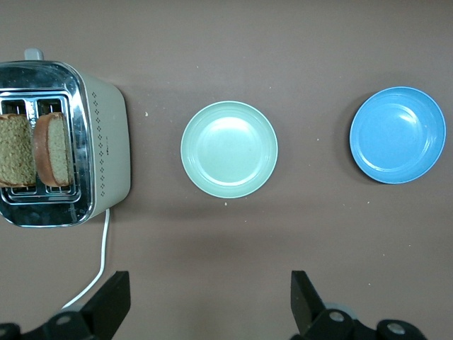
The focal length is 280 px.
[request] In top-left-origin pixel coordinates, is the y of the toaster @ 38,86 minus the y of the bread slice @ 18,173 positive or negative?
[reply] negative
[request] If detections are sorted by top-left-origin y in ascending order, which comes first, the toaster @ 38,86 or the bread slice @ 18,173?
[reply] the toaster
